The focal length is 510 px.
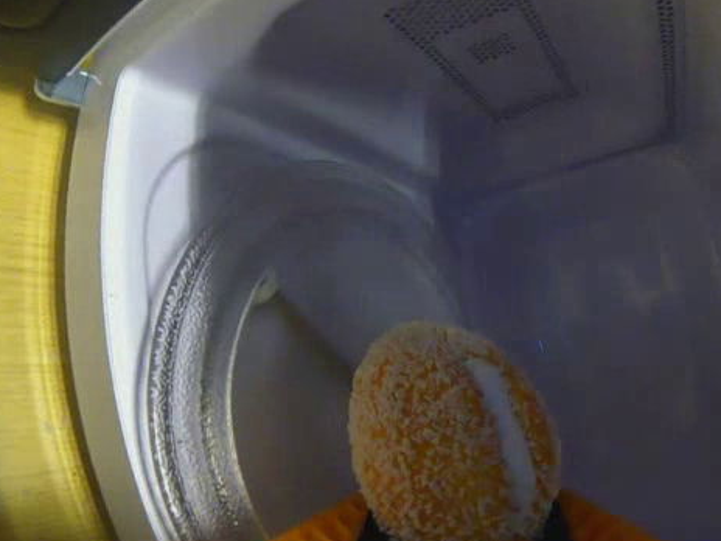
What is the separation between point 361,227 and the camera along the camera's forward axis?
223mm

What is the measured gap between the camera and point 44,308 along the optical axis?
0.142m

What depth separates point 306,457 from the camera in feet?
0.513

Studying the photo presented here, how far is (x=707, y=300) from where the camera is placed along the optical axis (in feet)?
0.965

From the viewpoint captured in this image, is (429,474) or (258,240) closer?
(429,474)

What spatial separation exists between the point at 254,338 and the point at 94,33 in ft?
0.403

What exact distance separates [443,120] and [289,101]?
9.3cm

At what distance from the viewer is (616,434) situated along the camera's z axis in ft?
1.125

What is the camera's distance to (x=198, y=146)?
15.4 centimetres

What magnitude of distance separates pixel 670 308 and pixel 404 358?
0.291 meters

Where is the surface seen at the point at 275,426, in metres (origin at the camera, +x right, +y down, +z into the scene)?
(-0.029, 0.056, 0.151)

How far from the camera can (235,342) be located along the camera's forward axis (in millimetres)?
148

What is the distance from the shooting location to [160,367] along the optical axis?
0.125 metres

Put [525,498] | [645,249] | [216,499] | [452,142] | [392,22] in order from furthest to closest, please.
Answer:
[645,249] > [452,142] > [392,22] > [216,499] > [525,498]

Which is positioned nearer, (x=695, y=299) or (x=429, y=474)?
(x=429, y=474)

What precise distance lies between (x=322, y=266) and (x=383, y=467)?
0.327 feet

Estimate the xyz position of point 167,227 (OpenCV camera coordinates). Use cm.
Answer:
(-5.8, -1.4, 13.9)

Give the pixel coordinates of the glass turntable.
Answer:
(213, 372)
